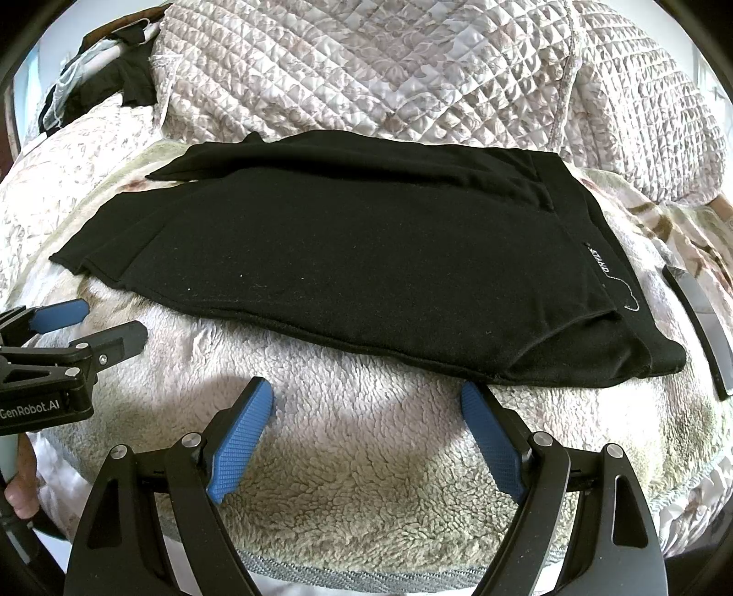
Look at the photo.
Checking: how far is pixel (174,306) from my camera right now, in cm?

It's about 13.4 cm away.

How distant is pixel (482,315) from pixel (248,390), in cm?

Looks like 10.7 cm.

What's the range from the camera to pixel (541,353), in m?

Depth: 0.108 m.

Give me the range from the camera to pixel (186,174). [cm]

28.7 cm.

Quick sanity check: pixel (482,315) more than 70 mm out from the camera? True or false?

True

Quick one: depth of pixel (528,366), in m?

Somewhere near 0.104 m.

